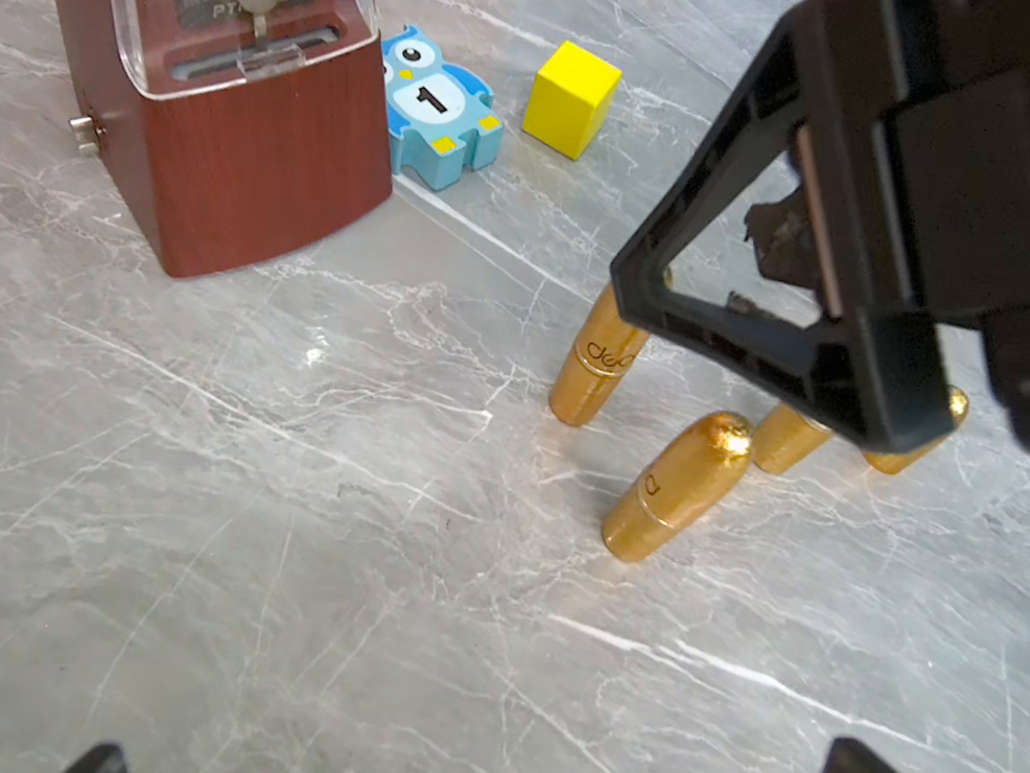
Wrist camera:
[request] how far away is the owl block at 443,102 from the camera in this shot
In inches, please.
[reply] 11.5 in
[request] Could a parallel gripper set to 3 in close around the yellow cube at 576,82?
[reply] yes
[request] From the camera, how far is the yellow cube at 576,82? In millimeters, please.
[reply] 298 mm
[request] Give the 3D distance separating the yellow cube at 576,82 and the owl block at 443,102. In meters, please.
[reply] 0.057 m
